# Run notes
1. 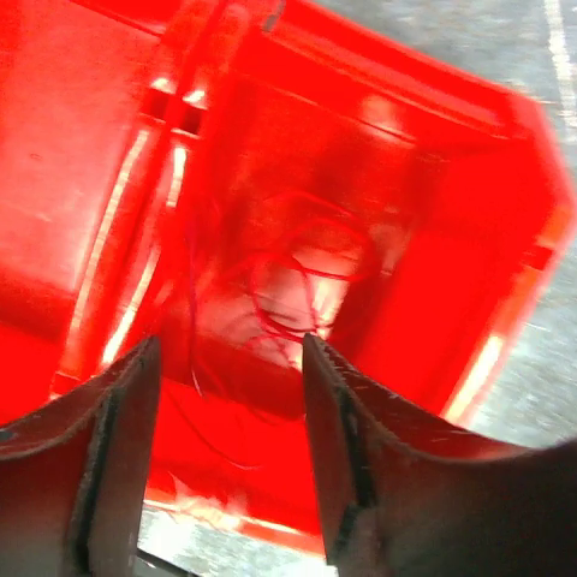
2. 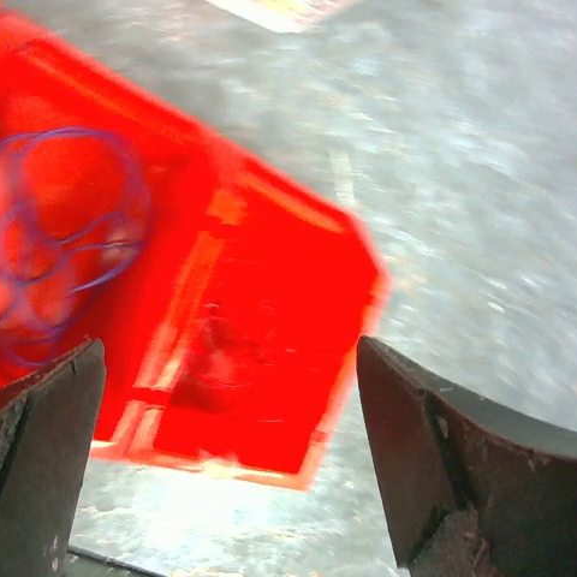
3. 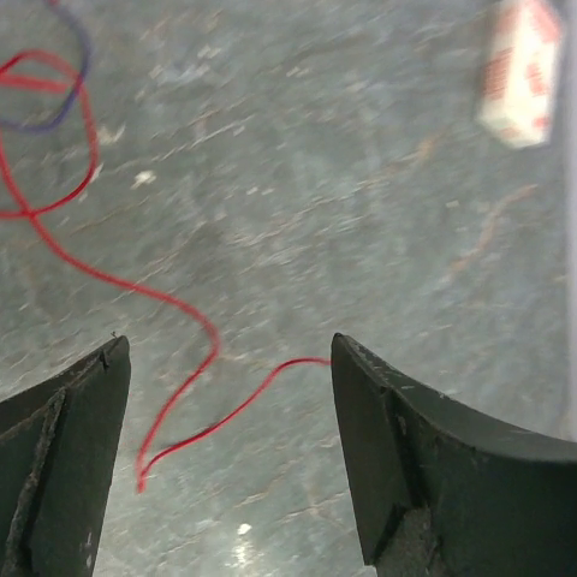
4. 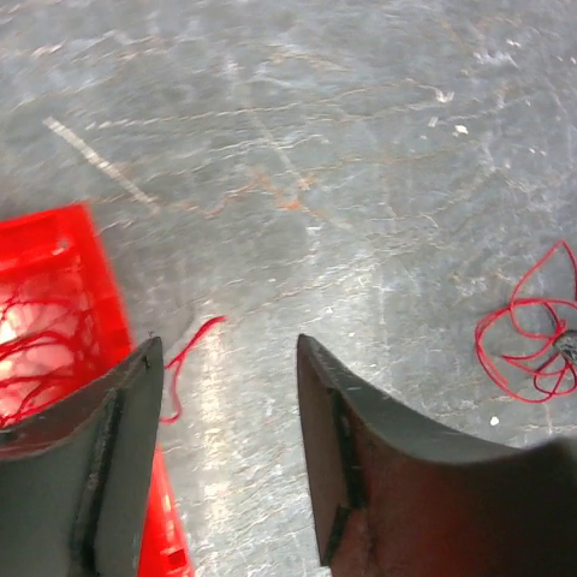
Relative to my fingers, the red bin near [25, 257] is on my left.
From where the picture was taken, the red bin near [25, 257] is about 7.4 in away.
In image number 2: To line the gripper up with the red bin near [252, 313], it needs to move 0.6 in right.
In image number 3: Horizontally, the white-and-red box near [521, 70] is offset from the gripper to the right.
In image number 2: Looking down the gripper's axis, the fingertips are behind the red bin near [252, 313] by 4.7 in.
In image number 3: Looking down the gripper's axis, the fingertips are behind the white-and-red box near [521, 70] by 11.6 in.
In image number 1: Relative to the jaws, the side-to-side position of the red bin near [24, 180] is 3.5 in left.
